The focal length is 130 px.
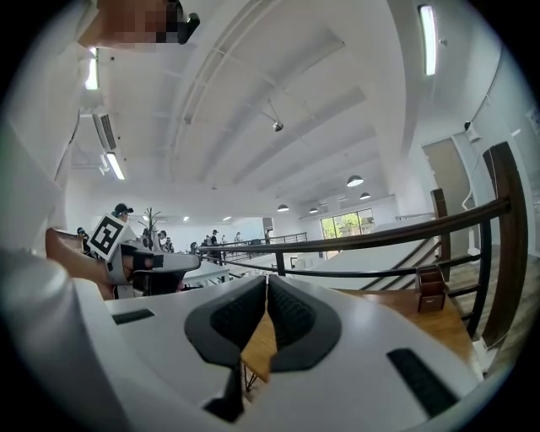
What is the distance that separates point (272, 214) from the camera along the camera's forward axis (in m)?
6.208

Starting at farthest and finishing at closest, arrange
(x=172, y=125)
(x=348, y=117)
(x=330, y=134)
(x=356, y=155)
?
(x=356, y=155)
(x=330, y=134)
(x=348, y=117)
(x=172, y=125)

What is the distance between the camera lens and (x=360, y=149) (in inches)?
143.01

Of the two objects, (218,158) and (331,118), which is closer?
(331,118)

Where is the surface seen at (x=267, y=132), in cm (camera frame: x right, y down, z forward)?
(-3.9, -227.5, 315.0)

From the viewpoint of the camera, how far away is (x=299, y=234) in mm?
6448

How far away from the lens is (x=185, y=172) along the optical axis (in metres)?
4.182

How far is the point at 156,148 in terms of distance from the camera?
2.486m

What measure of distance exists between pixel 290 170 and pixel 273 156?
4.331 feet

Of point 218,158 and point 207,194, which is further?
point 207,194

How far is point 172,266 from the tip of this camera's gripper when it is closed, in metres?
0.169

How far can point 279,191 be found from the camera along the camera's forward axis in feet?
21.128

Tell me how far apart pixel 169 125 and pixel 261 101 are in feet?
6.963

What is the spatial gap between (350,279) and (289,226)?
15.168 ft

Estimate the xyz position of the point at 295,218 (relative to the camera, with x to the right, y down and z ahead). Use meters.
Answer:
(1.429, 0.190, 6.571)

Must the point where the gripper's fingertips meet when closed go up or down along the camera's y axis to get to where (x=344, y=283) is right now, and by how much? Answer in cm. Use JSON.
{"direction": "down", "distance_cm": 113.7}

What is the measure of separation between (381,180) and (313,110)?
5000 millimetres

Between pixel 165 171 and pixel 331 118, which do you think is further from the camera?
pixel 165 171

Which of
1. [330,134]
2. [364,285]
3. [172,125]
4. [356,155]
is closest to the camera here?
[364,285]

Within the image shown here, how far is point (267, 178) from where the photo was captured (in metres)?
5.628

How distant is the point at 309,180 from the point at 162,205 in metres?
6.533

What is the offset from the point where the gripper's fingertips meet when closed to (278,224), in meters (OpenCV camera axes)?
(0.481, 0.420, 6.165)

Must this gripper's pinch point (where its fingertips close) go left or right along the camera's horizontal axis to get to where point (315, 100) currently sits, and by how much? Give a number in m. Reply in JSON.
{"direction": "right", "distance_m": 1.094}

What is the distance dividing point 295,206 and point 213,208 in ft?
13.461

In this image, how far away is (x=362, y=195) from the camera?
17.402ft

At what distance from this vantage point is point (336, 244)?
735 millimetres

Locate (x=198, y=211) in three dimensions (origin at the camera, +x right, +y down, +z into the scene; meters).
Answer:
(-2.954, -0.133, 5.000)
